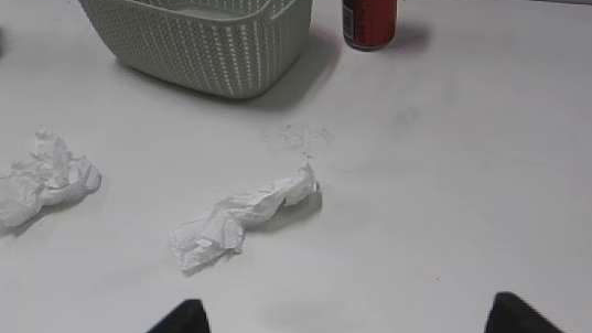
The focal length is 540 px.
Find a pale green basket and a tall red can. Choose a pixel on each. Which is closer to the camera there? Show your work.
Pale green basket: pixel (197, 32), depth ≈ 44.6 cm
Tall red can: pixel (367, 14), depth ≈ 52.8 cm
Comparison: 44.6 < 52.8
Answer: pale green basket
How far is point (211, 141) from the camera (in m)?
0.473
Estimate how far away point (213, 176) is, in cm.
44.6
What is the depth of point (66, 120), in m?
0.495
